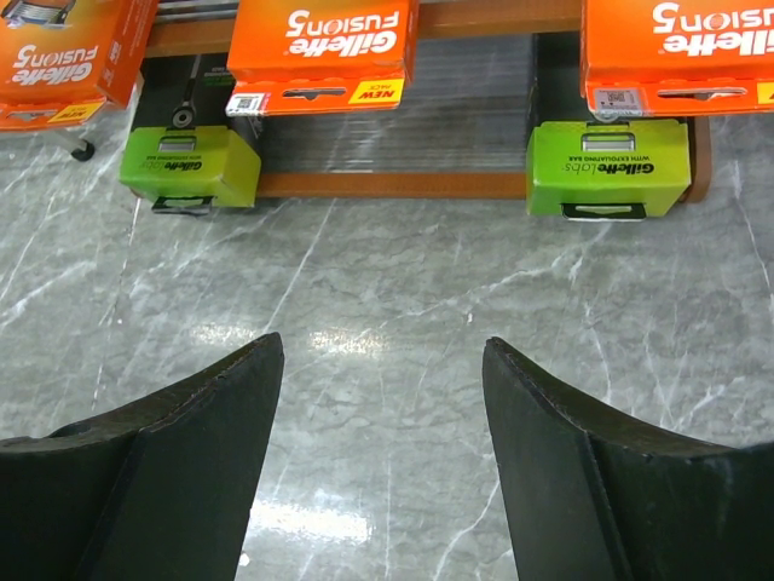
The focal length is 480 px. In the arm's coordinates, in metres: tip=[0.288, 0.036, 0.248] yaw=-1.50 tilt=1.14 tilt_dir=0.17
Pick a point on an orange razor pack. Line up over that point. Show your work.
Orange razor pack: pixel (689, 57)
Where the gripper would land: (455, 388)
Offset right in the picture ≈ 0.126 m
Offset up in the picture ≈ 0.132 m
Picture right, in the arm's axes = (cos(yaw), sin(yaw)) = (cos(-1.50), sin(-1.50)) = (0.071, -0.997)
Picture up, in the arm's axes = (-sin(yaw), cos(yaw)) = (0.997, 0.071)
Move = offset right * picture right + offset up * picture up = 0.126 * (0.071, -0.997) + 0.132 * (0.997, 0.071) = (0.141, -0.116) m
Goal = tip + move = (0.288, 0.036) + (0.141, -0.116) = (0.429, -0.080) m
Distance to move = sqrt(0.141^2 + (-0.116)^2) = 0.183 m
Lined up before moving (within 0.02 m)? 0.183 >= 0.02, so no
